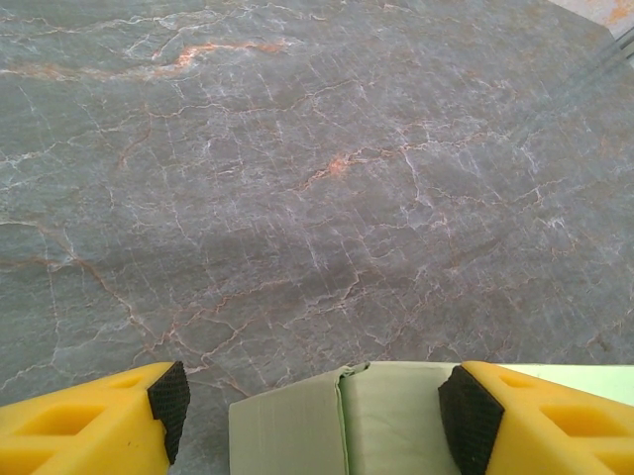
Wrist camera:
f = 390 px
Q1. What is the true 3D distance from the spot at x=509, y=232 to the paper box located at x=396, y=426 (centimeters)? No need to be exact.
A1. ~25 cm

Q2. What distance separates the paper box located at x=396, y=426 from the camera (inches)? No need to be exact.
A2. I'd estimate 3 in.

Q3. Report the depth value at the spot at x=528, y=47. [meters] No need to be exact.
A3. About 0.45 m from the camera.

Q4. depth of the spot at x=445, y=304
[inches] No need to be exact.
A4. Around 9 in.

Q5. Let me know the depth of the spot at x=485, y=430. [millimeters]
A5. Its depth is about 74 mm.

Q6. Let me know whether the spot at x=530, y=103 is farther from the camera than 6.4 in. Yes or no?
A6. yes

